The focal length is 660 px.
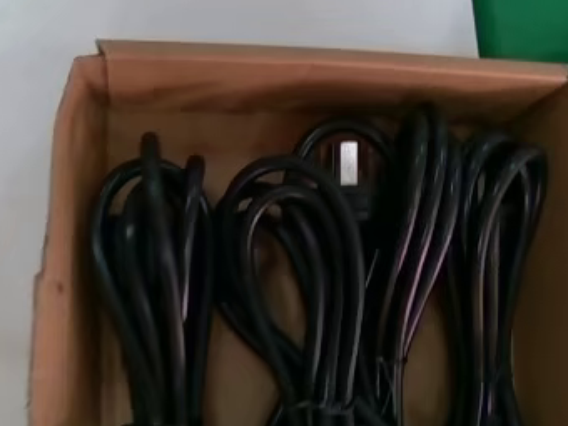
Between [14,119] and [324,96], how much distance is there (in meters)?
0.125

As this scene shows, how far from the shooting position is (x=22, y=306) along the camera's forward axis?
9.98 inches

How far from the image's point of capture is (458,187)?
0.254m

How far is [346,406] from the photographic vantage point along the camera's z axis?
22.6cm

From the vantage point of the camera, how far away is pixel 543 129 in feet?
0.885

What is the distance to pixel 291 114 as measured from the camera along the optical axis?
11.06 inches

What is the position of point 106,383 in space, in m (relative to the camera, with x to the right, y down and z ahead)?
(-0.068, 0.065, 0.247)

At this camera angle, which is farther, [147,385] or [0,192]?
[0,192]

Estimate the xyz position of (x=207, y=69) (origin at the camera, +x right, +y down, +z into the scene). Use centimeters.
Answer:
(-2.7, -5.1, 23.7)

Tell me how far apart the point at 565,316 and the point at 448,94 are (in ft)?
0.327

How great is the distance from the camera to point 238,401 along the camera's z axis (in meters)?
0.256

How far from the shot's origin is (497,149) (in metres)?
0.258

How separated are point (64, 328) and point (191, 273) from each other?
0.045 m

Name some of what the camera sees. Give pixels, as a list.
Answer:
- black cord coils (321, 383)

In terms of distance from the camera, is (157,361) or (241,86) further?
(241,86)

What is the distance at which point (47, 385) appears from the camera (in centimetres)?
20.7

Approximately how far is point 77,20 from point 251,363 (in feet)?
0.520

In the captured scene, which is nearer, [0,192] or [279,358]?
[279,358]
